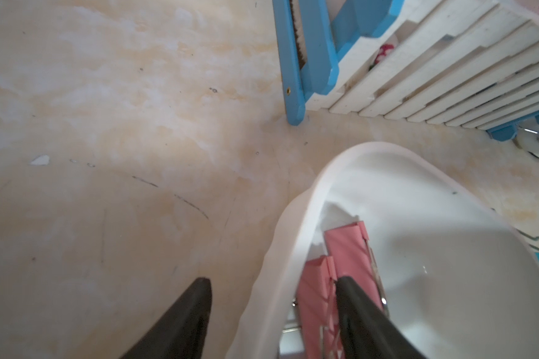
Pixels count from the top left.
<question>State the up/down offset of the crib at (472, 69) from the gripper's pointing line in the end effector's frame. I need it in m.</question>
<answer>Up: 0.083 m.</answer>
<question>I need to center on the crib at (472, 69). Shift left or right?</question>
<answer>Right.</answer>
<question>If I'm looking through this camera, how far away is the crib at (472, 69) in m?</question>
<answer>0.146 m.</answer>
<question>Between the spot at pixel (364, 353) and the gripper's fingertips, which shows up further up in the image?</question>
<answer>The gripper's fingertips.</answer>
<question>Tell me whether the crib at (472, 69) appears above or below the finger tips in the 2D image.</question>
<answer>Above.</answer>
